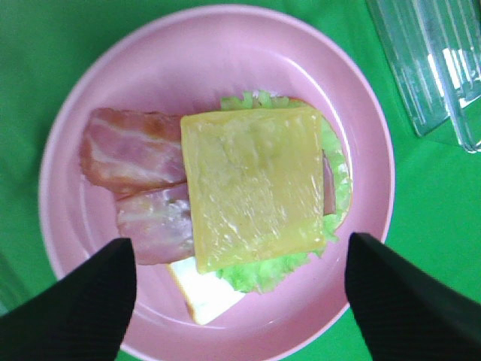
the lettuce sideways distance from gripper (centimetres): right by 1.4
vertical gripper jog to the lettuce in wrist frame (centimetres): down by 7.3
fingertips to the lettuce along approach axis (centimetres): 8.8
